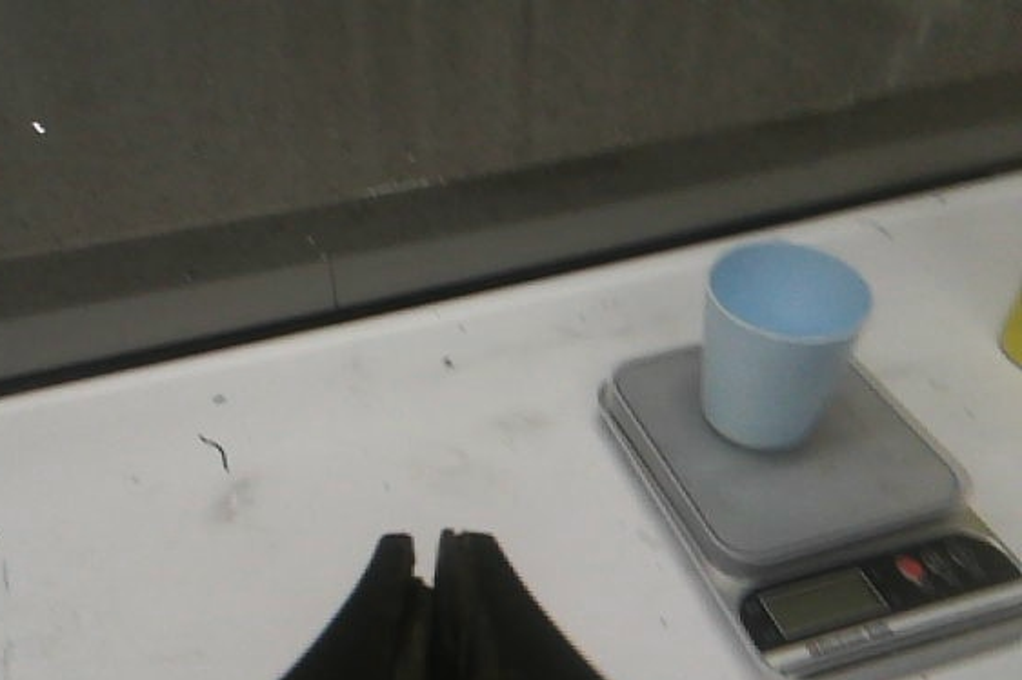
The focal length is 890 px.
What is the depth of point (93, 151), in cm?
55.4
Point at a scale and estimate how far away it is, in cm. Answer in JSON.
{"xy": [846, 559], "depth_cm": 43.0}
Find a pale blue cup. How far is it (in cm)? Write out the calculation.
Location: (786, 313)
Endpoints: (729, 438), (808, 248)
Size in pixels = √((808 − 729)² + (438 − 248)²) = 206 px
True size ≈ 10.2 cm
Depth = focal length × true size / size in pixels = 890 × 10.2 / 206 = 44.1 cm
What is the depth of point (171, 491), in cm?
50.3
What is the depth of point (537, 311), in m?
0.613
